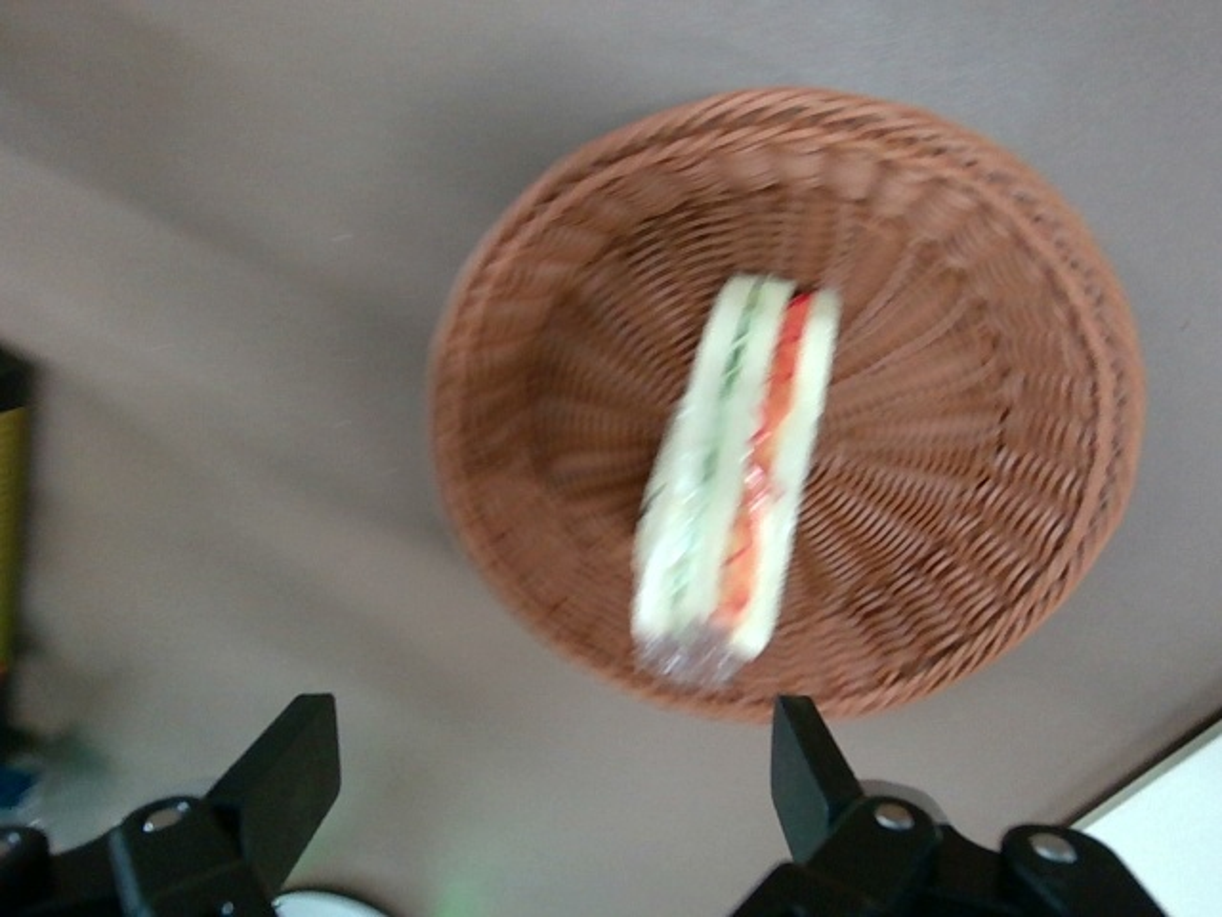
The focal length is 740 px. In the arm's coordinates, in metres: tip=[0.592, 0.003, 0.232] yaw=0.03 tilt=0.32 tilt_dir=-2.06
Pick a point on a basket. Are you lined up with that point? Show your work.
Basket: at (573, 327)
Spot straight below the gripper: (659, 390)
Gap right in the image: about -0.040 m
Gap up in the image: about 0.029 m
Image right, in the arm's axes = (cos(yaw), sin(yaw)) = (cos(0.03), sin(0.03)) = (1.000, 0.030)
Image up, in the arm's axes = (-sin(yaw), cos(yaw)) = (-0.030, 1.000)
Move = gap right * image right + gap up * image up = -0.040 * (1.000, 0.030) + 0.029 * (-0.030, 1.000) = (-0.041, 0.028) m
Target = tip + move = (0.592, 0.003) + (-0.041, 0.028) = (0.551, 0.031) m
Length of the move = sqrt((-0.041)^2 + 0.028^2) = 0.050 m
Lined up (within 0.02 m)? 0.050 >= 0.02, so no
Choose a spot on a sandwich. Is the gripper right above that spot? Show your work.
Sandwich: at (741, 480)
Spot straight below the gripper: (659, 390)
Gap right in the image: about 0.039 m
Gap up in the image: about -0.006 m
Image right, in the arm's axes = (cos(yaw), sin(yaw)) = (cos(0.03), sin(0.03)) = (1.000, 0.030)
Image up, in the arm's axes = (-sin(yaw), cos(yaw)) = (-0.030, 1.000)
Move = gap right * image right + gap up * image up = 0.039 * (1.000, 0.030) + (-0.006) * (-0.030, 1.000) = (0.039, -0.005) m
Target = tip + move = (0.592, 0.003) + (0.039, -0.005) = (0.631, -0.002) m
Length of the move = sqrt(0.039^2 + (-0.005)^2) = 0.039 m
Lined up (within 0.02 m)? 0.039 >= 0.02, so no
